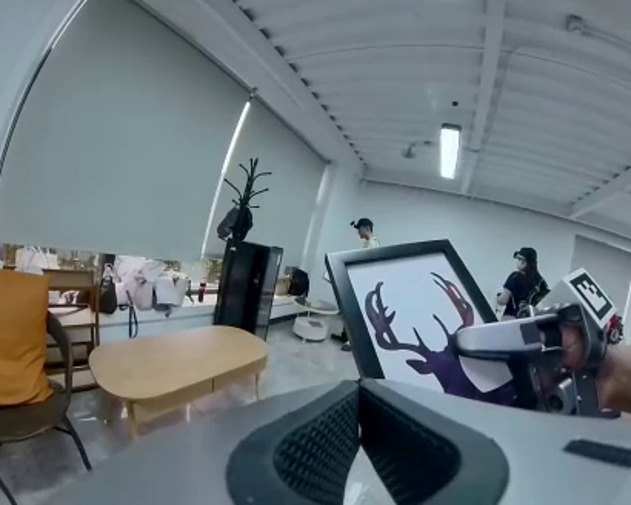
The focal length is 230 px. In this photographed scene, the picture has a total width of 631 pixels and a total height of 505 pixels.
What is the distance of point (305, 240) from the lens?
3751 mm

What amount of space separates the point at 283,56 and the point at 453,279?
2737 millimetres

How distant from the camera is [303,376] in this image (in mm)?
1968

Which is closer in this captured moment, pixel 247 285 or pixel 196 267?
pixel 247 285

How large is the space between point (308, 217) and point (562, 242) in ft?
14.291

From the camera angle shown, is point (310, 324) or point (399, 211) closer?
point (310, 324)

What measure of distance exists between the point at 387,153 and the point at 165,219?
326.9cm

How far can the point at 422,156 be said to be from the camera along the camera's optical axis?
3251 mm

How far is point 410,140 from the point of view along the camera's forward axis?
2949mm

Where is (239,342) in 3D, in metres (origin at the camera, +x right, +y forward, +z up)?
(-0.499, 1.425, -0.570)

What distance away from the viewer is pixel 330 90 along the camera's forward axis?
2389mm

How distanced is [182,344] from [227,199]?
157.1cm

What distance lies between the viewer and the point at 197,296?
2.213 m

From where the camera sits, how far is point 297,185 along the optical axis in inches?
128.47

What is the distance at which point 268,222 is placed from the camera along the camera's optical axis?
2936mm

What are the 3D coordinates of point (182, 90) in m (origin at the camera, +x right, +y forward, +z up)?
(-1.141, 1.633, 1.337)

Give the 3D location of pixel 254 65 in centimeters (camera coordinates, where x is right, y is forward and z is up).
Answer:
(-63.3, 190.2, 177.9)

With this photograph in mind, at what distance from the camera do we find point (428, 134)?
262.3 centimetres

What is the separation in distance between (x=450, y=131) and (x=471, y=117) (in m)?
0.556

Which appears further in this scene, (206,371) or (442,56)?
(442,56)

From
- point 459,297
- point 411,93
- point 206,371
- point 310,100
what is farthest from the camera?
point 310,100

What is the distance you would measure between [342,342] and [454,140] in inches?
107.65

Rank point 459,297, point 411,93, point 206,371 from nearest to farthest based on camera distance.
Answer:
point 459,297 → point 206,371 → point 411,93
